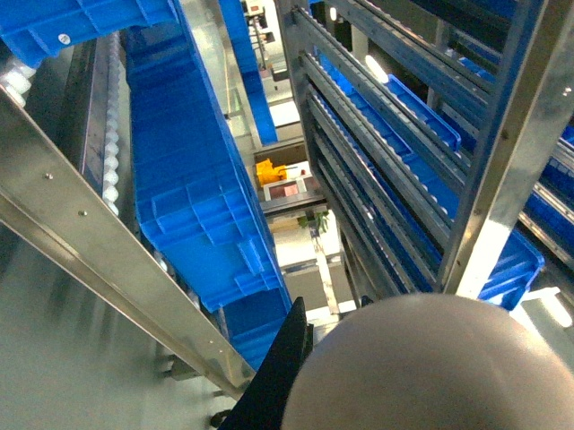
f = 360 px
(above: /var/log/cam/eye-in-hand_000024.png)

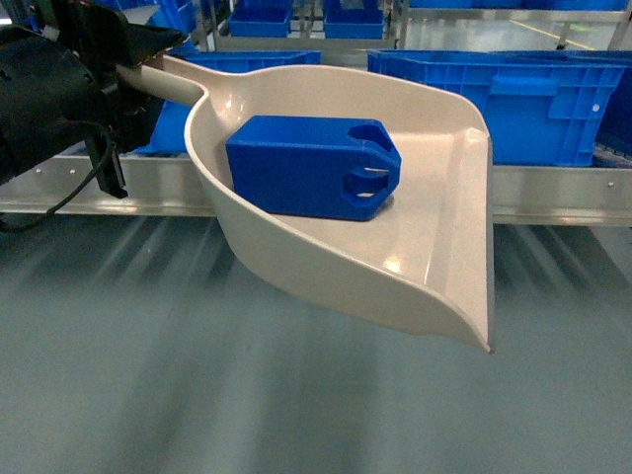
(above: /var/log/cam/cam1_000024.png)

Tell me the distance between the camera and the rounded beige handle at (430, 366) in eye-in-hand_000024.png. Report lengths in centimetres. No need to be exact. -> 7
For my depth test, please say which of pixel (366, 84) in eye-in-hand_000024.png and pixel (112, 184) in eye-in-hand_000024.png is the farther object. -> pixel (366, 84) in eye-in-hand_000024.png
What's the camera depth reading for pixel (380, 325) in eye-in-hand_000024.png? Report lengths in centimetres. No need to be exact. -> 8
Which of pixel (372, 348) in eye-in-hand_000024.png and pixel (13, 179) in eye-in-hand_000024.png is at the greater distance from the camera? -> pixel (13, 179) in eye-in-hand_000024.png
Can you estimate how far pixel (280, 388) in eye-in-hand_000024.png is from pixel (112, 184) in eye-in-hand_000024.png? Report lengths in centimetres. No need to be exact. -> 49
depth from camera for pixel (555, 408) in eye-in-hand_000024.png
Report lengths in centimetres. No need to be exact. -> 7
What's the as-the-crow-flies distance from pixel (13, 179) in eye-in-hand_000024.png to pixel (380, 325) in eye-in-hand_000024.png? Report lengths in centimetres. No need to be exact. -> 42
